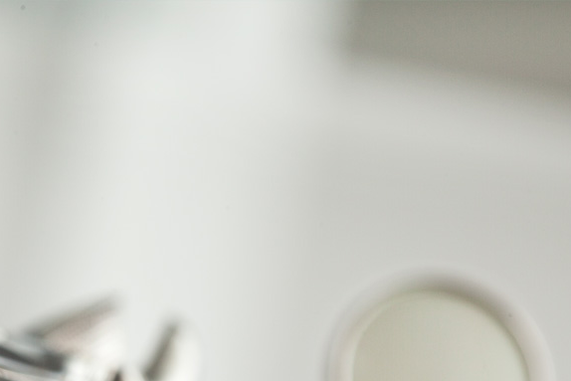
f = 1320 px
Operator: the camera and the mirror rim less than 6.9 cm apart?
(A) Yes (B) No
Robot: (B)
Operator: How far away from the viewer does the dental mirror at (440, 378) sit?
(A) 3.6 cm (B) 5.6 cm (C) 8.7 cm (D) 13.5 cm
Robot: (D)
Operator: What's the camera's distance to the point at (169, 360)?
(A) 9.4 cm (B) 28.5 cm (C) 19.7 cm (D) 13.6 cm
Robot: (D)
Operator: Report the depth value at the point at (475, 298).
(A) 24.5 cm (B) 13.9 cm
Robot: (B)
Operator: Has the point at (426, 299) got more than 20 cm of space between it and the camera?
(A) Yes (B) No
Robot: (B)
